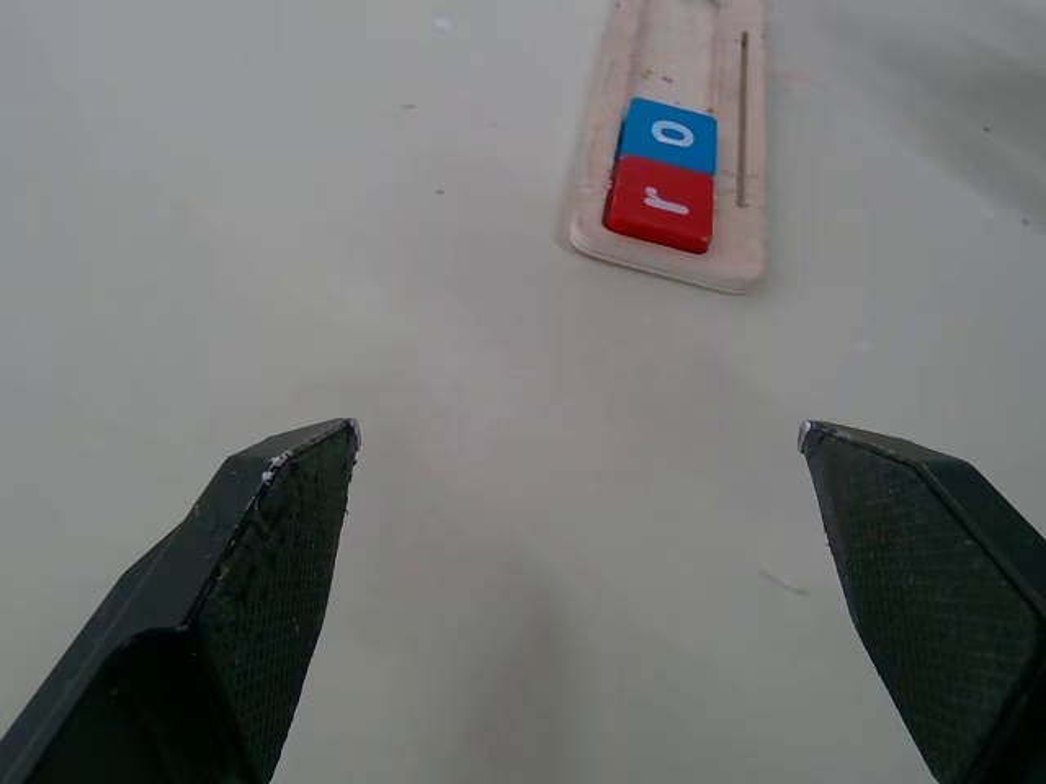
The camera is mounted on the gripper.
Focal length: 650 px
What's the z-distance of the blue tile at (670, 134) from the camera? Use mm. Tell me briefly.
The blue tile at (670, 134) sits about 210 mm away.
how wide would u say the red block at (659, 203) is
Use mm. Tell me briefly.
I'd put it at 32 mm.
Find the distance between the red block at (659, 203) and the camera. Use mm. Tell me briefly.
The red block at (659, 203) sits about 191 mm away.
